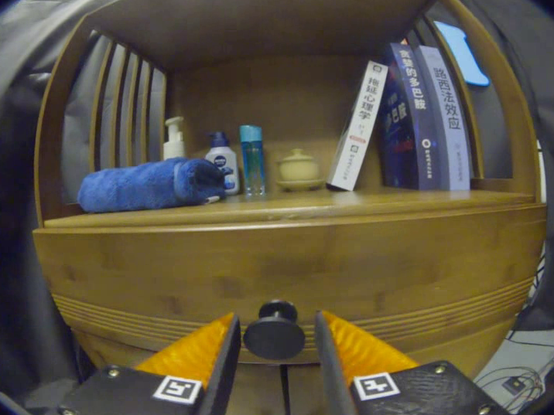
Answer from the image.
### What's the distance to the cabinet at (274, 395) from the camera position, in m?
0.167 meters

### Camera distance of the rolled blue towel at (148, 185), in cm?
24.4 centimeters

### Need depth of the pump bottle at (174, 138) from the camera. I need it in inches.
17.9 inches

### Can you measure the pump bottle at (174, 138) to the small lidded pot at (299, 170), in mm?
257 millimeters

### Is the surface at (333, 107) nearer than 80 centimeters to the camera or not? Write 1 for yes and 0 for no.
1

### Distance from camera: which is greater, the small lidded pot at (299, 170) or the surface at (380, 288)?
the small lidded pot at (299, 170)

